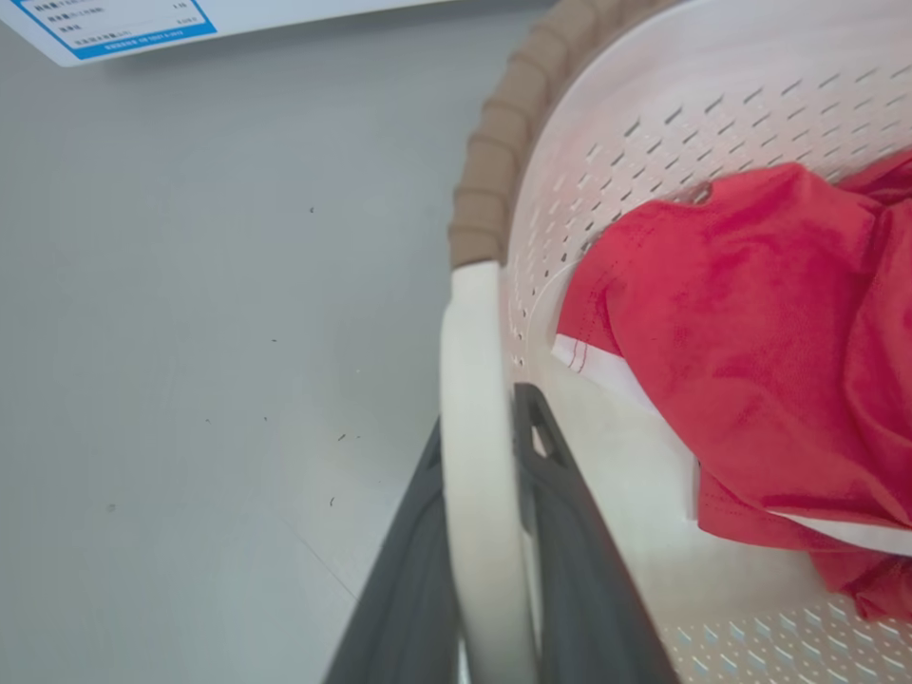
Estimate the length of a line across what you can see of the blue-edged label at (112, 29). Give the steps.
True size ≈ 7.0 cm
Endpoints: (46, 29), (215, 29)
Size in pixels = 215 - 46 = 169 px
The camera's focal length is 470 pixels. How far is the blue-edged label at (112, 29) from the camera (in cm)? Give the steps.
Distance from the camera = focal length * true size / size in pixels = 470 * 7.0 / 169 = 19.5 cm
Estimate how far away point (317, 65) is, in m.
0.267
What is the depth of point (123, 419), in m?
0.254
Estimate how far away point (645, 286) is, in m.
0.197
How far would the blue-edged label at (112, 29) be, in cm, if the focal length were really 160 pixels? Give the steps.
Distance from the camera = focal length * true size / size in pixels = 160 * 7.0 / 169 = 6.6 cm
